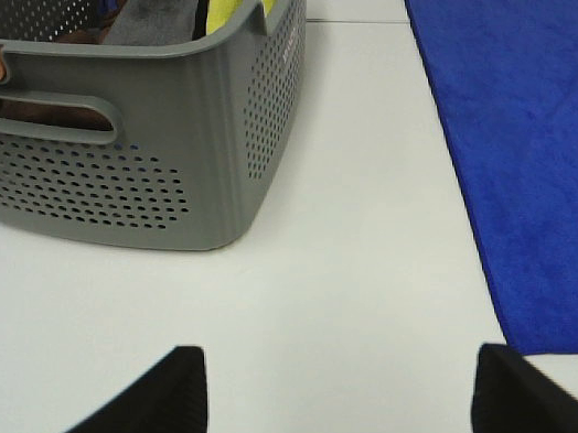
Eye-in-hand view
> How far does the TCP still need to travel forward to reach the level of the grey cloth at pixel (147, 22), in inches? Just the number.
15.5
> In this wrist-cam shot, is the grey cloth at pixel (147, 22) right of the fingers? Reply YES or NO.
NO
